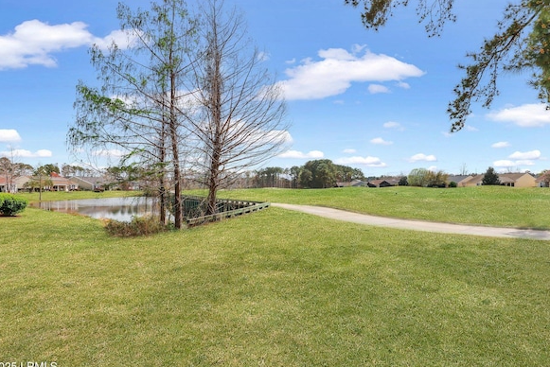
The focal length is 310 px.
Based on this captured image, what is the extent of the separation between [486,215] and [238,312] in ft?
39.7

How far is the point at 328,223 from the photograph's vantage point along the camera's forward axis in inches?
403

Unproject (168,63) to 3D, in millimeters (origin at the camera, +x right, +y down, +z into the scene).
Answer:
(-3318, -3758, 9953)

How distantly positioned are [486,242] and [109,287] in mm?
7981

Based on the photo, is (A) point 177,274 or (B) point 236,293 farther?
(A) point 177,274

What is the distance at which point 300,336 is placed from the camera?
3.37 meters

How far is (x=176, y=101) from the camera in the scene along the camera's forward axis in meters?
10.2

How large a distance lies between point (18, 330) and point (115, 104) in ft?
23.2

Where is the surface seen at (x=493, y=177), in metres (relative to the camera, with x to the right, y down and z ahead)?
(27.89, -0.77, 39.04)

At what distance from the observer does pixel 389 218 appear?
40.7 feet

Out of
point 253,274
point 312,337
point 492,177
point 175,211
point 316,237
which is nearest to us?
point 312,337

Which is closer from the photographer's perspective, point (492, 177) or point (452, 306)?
point (452, 306)

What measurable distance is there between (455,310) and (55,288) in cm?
584

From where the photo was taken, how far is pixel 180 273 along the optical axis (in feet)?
18.4

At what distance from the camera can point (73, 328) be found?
12.1ft

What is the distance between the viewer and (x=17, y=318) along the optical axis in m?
3.99

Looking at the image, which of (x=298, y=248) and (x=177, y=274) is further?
(x=298, y=248)

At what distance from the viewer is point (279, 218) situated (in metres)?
11.5

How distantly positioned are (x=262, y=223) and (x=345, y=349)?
739 cm

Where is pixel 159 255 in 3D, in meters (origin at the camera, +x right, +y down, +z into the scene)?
(-2.50, 1.57, 6.89)

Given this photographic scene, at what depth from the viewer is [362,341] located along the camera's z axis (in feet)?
10.6

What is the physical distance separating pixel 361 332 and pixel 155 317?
246 centimetres

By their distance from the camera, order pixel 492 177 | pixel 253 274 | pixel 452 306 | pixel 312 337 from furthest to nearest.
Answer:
pixel 492 177 → pixel 253 274 → pixel 452 306 → pixel 312 337
